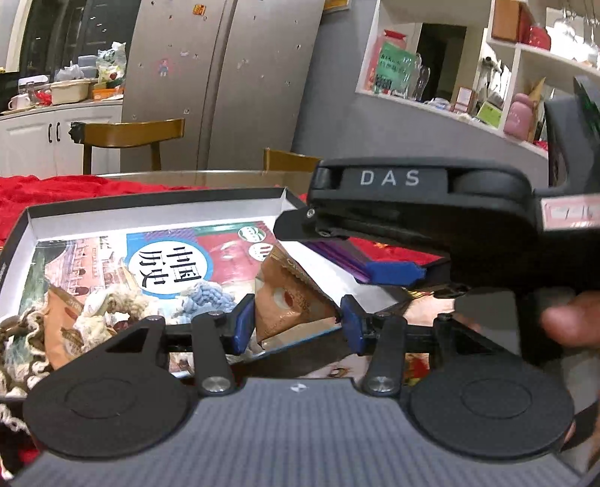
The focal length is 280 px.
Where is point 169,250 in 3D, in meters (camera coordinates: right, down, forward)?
(-0.126, 0.015, 0.249)

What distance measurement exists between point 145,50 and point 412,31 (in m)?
1.316

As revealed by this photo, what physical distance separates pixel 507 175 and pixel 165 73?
1.357m

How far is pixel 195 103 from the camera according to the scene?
1159 millimetres

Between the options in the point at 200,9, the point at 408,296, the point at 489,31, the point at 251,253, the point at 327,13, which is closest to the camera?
the point at 408,296

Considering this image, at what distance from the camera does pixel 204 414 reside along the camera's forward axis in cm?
4.8

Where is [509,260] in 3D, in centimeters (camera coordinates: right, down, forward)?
(8.5, 1.0, 9.1)

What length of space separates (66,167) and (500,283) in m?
1.894

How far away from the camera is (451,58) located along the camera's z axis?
2156 millimetres

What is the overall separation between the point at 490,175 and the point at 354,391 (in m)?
0.073

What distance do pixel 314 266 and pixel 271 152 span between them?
44.5 cm

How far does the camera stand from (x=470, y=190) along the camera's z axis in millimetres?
75

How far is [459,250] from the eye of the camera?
3.98 inches

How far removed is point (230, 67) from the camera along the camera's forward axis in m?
1.141

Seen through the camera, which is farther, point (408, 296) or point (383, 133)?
point (383, 133)

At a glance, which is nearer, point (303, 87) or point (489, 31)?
point (489, 31)

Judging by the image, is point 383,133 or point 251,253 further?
point 383,133

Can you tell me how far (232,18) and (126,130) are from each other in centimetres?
74.1

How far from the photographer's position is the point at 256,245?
290mm

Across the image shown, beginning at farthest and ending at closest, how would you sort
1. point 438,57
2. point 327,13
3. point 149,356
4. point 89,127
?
point 438,57
point 327,13
point 89,127
point 149,356

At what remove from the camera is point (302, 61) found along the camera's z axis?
129.4 centimetres

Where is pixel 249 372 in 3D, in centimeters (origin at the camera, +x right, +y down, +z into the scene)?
(-2.7, 7.2, 13.3)

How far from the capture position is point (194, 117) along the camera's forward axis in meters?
1.192
